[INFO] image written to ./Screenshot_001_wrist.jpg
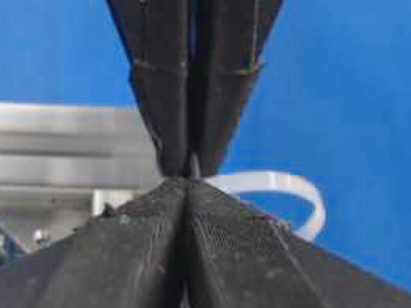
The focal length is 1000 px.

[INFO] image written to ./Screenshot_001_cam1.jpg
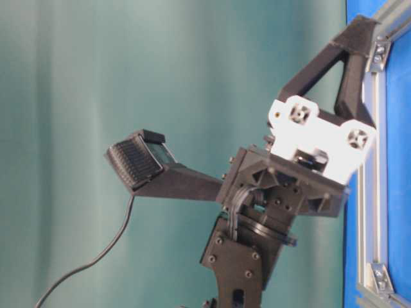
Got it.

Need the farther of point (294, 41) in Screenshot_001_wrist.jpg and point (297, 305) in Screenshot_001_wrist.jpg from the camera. point (294, 41) in Screenshot_001_wrist.jpg
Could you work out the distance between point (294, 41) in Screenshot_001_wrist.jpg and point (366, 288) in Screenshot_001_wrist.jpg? around 254 millimeters
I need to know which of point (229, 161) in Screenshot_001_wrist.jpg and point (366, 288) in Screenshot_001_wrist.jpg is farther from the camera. point (229, 161) in Screenshot_001_wrist.jpg
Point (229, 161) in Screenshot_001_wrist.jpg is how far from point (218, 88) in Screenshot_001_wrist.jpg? around 85 millimeters
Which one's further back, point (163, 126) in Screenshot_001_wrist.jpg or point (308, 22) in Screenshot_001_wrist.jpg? point (308, 22) in Screenshot_001_wrist.jpg
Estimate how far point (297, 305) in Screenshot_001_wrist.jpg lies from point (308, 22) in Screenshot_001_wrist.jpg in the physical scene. around 267 millimeters
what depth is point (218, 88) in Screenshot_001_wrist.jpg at around 224 millimeters
